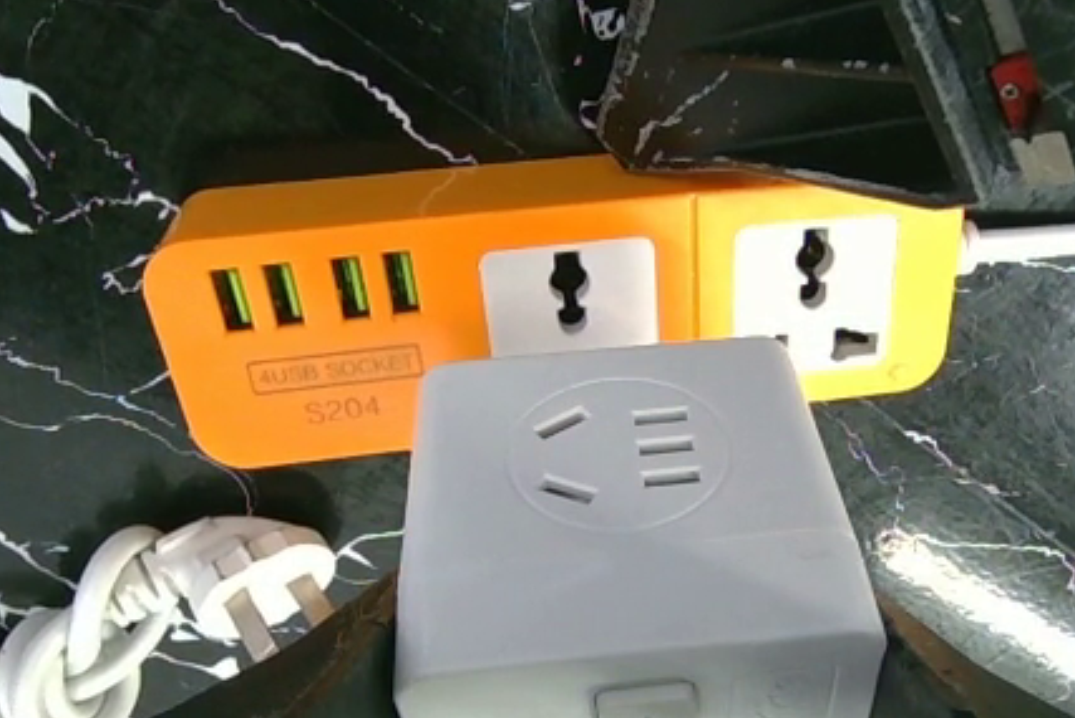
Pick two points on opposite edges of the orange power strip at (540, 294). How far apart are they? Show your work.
Actual size ≈ 16.0 cm
Edge pixels: (159, 337), (957, 248)
Apparent size = √((957 - 159)² + (337 - 248)²) = 803 px
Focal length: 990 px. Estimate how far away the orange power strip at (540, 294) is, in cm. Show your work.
Distance = focal length × actual size / apparent size = 990 × 16.0 / 803 = 19.7 cm
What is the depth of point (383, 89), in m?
0.195
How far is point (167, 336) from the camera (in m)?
0.188
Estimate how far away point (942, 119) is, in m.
0.129
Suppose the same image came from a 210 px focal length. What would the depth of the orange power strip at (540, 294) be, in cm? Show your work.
Distance = focal length × actual size / apparent size = 210 × 16.0 / 803 = 4.2 cm
